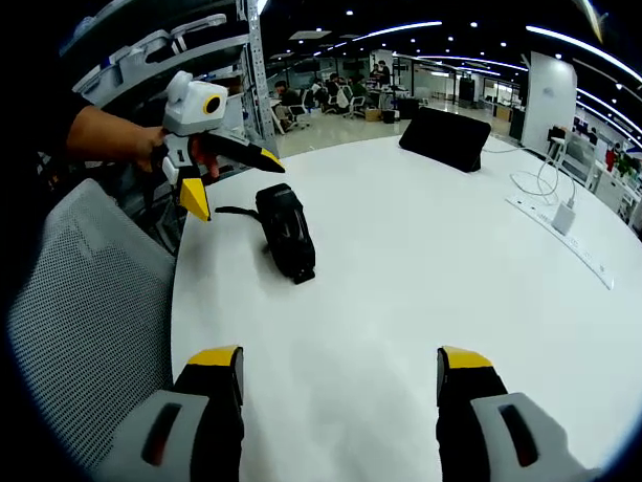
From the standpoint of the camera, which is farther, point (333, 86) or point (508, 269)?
point (333, 86)

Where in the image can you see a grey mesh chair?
(84,323)

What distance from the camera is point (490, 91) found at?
3.51 metres

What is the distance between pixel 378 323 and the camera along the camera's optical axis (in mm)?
189

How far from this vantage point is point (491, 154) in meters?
0.52

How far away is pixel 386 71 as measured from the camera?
13.344 feet

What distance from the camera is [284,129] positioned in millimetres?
4125

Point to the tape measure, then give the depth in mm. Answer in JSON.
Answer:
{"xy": [285, 232], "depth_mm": 219}

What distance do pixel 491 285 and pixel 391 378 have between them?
0.16 metres

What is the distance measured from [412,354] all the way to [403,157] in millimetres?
465

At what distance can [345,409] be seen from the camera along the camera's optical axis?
0.13 metres

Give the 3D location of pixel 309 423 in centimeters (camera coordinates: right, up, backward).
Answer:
(-1.1, -13.8, -12.7)

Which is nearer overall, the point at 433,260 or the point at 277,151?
the point at 433,260

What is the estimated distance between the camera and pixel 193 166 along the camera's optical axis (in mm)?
202

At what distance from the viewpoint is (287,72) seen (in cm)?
443.5

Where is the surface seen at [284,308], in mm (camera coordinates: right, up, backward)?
(-37, -68, -215)

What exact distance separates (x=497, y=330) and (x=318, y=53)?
6496 millimetres

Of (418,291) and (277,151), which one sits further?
(277,151)

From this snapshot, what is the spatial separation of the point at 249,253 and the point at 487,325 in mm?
294
